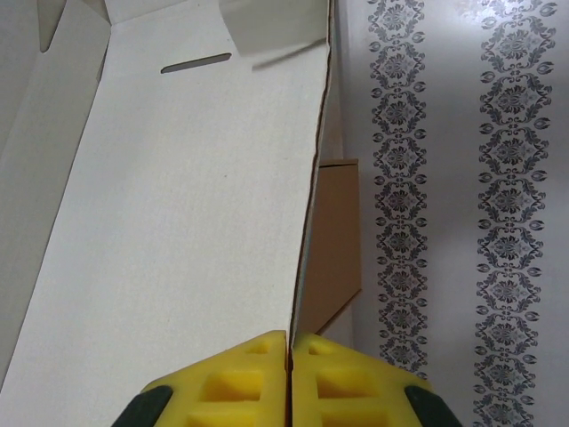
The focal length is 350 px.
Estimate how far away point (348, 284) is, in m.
0.364
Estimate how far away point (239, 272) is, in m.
0.120
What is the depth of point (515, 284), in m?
0.443
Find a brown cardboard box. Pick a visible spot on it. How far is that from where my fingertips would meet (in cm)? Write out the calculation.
Where the fingertips would meet: pixel (287, 349), depth ≈ 9.3 cm
Brown cardboard box: pixel (332, 282), depth ≈ 32.7 cm
Ahead = object depth - fingertip depth = 32.7 - 9.3 = 23.4 cm
Right of the fingertips ≈ 4.4 cm
Down from the fingertips ≈ 2.6 cm
Total distance = √(ahead² + right² + down²) = √(23.4² + 4.4² + 2.6²) = 24.0 cm
